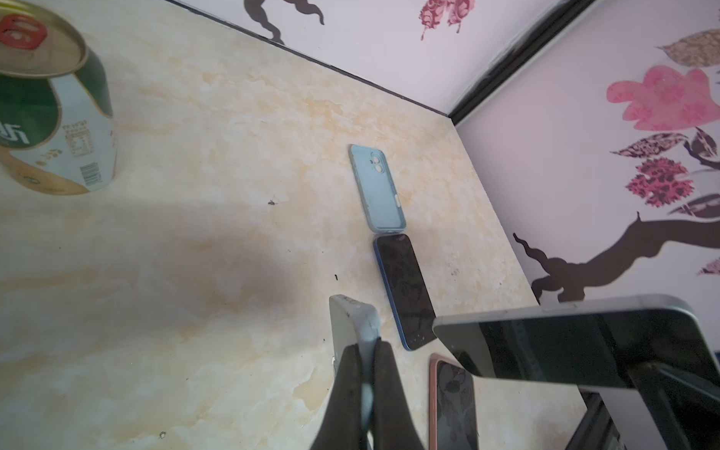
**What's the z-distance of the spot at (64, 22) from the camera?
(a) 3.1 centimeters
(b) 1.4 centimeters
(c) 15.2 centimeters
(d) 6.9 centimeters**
c

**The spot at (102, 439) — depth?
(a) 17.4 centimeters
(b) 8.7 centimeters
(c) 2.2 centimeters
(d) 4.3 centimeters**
a

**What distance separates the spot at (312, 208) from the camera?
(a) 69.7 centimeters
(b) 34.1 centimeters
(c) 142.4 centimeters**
b

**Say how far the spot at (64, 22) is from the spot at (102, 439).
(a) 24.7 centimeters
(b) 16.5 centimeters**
a

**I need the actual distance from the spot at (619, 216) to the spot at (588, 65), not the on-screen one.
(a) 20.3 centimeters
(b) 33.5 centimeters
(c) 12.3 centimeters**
b

